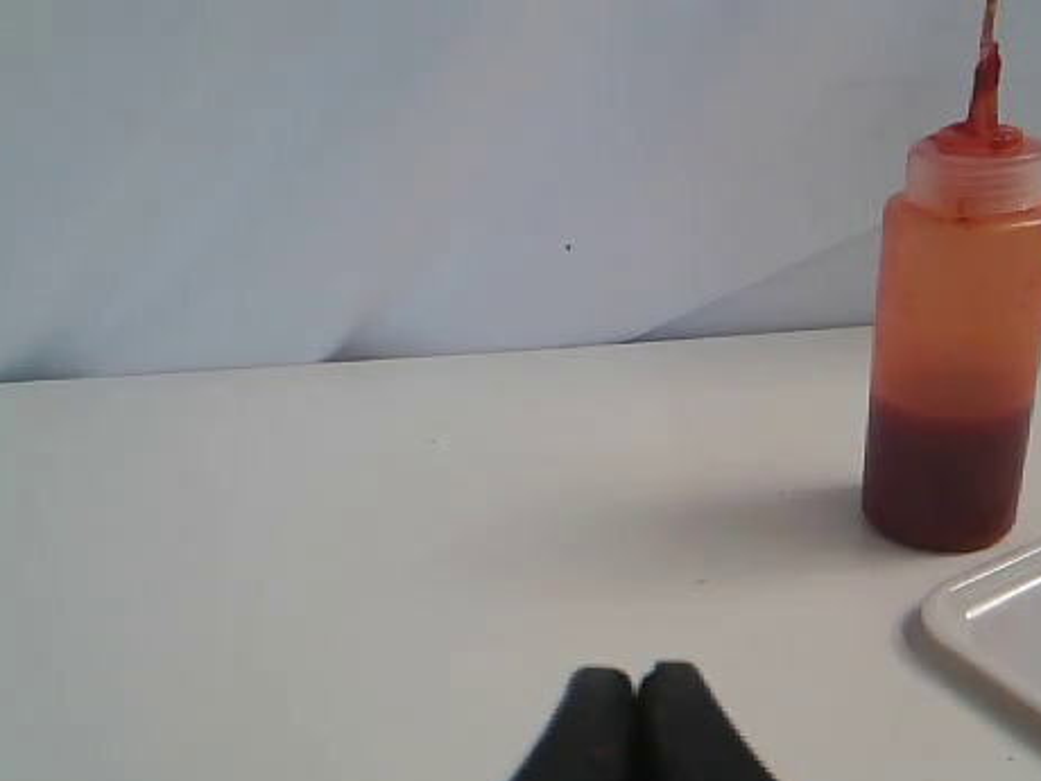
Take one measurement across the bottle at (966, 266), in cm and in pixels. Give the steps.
True size ≈ 19.7 cm
Edges: (921, 546), (1000, 63)
Size in the image = √((1000 - 921)² + (546 - 63)²) = 489 px
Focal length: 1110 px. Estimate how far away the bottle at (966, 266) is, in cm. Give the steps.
Depth = focal length · true size / size in the image = 1110 · 19.7 / 489 = 44.7 cm
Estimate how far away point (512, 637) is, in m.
0.444
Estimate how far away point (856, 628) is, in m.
0.443
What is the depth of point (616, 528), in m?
0.515
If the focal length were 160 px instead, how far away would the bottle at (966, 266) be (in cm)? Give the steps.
Depth = focal length · true size / size in the image = 160 · 19.7 / 489 = 6.4 cm
